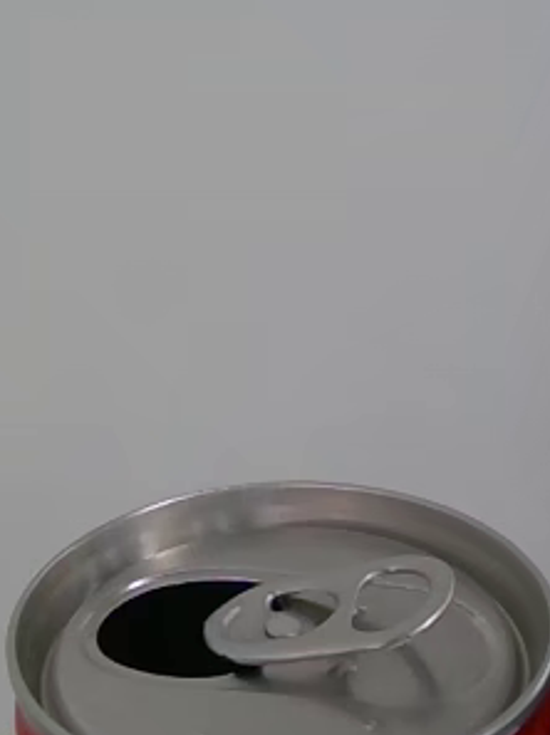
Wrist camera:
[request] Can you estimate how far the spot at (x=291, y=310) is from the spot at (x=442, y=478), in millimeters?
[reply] 173 millimeters
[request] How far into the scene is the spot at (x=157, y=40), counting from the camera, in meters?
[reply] 0.296 meters
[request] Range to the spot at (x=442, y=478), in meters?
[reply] 0.504 meters
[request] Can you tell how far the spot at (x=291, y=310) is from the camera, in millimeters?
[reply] 374 millimeters
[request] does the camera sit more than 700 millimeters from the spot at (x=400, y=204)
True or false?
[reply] false
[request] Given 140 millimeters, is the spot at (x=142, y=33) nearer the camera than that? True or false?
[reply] false
